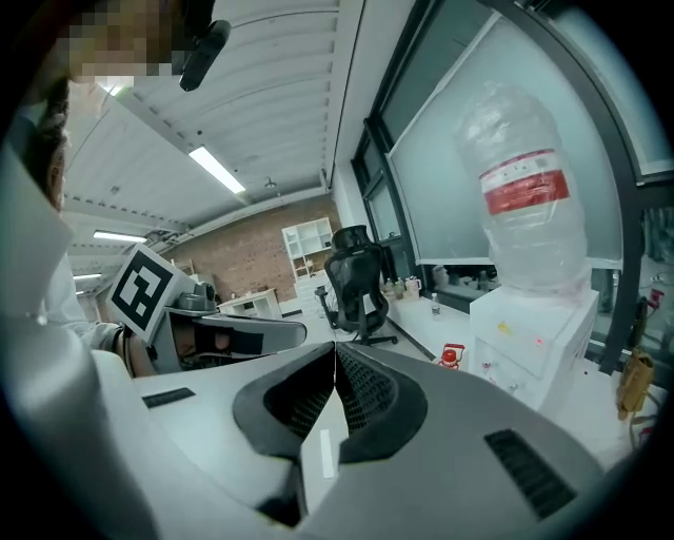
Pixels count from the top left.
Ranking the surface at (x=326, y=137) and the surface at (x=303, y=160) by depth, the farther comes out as the surface at (x=303, y=160).
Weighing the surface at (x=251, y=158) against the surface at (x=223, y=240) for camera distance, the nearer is the surface at (x=251, y=158).
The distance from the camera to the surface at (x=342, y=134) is 176 centimeters.
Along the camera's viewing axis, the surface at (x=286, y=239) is 324 centimeters out.
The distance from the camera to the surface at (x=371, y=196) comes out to 234 centimeters.
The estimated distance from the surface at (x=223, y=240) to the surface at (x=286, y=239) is 152 centimeters.
